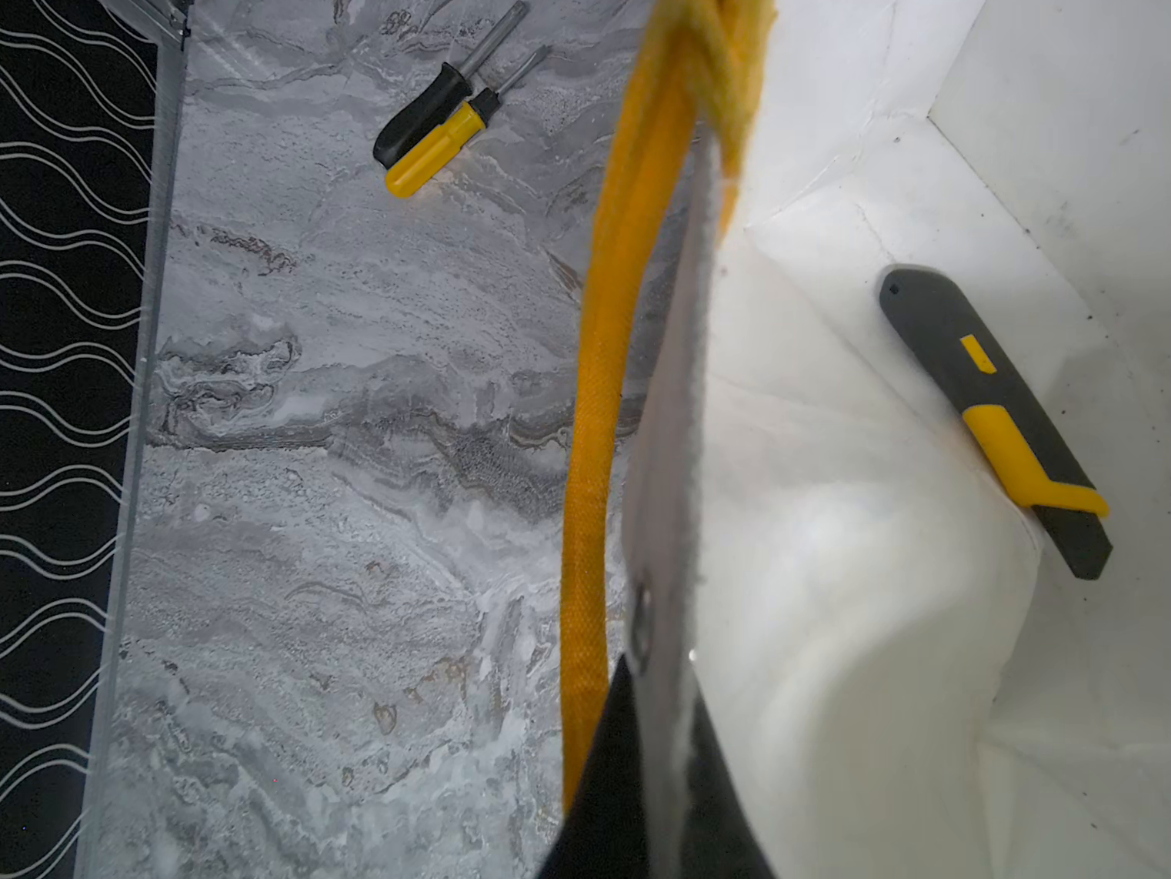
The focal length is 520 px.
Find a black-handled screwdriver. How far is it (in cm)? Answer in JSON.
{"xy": [432, 107], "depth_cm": 33.9}
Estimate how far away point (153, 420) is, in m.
0.349
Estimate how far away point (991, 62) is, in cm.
23.8
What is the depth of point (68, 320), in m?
0.355
